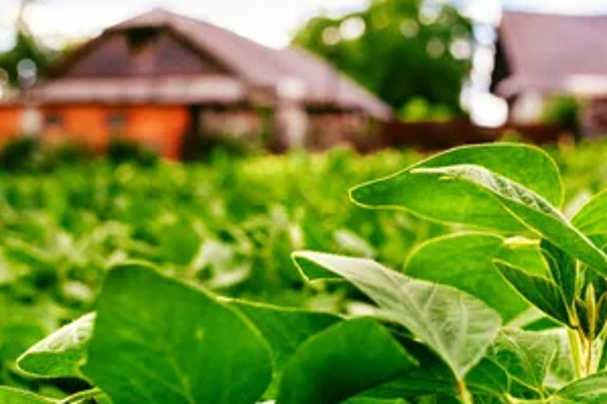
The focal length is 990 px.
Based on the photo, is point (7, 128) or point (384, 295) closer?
point (384, 295)

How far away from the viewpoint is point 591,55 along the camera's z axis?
158ft

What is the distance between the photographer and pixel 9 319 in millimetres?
1219

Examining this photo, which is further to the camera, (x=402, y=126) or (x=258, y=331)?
(x=402, y=126)

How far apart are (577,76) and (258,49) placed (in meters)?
14.9

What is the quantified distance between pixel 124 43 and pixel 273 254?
40.7m

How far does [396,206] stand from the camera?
0.55 meters

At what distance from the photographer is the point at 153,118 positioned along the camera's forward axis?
38503 millimetres

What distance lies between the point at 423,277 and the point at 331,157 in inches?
253

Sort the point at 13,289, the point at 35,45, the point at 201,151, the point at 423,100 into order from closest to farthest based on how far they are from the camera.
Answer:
the point at 13,289
the point at 201,151
the point at 35,45
the point at 423,100

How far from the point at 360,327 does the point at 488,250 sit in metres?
0.23

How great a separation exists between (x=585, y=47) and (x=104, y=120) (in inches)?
950

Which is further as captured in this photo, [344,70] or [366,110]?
[344,70]

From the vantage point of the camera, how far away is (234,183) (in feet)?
16.0

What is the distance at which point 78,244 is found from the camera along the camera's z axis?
7.07 feet

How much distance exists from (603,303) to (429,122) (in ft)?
106

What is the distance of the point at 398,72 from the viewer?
66224 mm

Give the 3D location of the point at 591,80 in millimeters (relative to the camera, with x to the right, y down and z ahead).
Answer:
(13318, -5615, 46213)

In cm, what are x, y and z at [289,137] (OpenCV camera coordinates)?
(-60, -271, 4188)

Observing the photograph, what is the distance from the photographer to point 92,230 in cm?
262

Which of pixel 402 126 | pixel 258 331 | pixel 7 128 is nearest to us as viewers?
pixel 258 331

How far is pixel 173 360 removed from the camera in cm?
40

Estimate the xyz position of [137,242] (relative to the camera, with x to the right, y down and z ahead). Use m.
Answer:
(-0.35, 0.09, 2.09)
